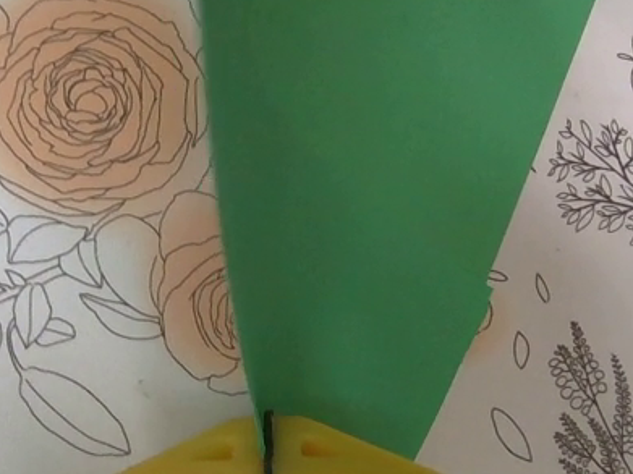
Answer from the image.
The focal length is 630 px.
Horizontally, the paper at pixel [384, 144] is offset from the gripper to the right.
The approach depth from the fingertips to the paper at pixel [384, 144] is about 1.4 inches.
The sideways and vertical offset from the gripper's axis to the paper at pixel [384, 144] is 0.8 inches to the right and 1.4 inches up.
